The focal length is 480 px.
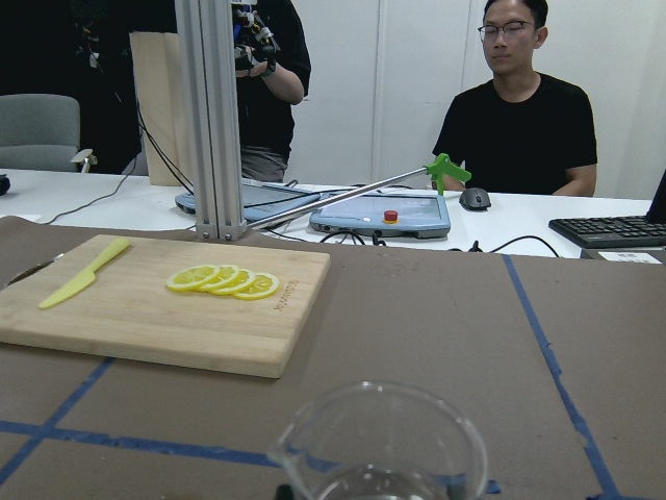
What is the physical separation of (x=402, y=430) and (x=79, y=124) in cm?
258.9

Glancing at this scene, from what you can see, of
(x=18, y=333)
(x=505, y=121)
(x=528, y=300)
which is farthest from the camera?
(x=505, y=121)

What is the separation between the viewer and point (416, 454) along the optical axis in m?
0.334

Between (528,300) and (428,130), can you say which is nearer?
(528,300)

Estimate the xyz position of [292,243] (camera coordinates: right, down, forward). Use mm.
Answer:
(-59, -7, 686)

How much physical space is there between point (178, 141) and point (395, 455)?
1.184 metres

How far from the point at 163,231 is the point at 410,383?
464mm

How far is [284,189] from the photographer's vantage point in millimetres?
1209

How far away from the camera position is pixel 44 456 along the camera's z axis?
331mm

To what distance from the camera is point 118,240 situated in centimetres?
63.3

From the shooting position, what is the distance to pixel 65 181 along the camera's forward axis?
4.537 ft

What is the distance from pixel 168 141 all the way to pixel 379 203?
2.024 ft

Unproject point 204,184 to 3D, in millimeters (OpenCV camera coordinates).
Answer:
(-178, -87, 660)

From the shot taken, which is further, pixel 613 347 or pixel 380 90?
pixel 380 90

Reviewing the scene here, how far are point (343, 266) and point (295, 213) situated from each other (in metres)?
0.413

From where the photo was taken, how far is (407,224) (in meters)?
0.993

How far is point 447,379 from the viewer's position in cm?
41.6

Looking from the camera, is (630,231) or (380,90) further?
(380,90)

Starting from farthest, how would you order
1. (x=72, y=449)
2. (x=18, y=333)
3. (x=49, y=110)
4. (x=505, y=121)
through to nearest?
1. (x=49, y=110)
2. (x=505, y=121)
3. (x=18, y=333)
4. (x=72, y=449)

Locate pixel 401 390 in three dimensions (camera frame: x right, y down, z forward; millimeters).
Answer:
(56, 118, 400)

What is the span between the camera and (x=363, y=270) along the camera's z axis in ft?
2.017

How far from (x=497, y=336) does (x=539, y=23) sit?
52.41 inches

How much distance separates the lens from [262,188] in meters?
1.218
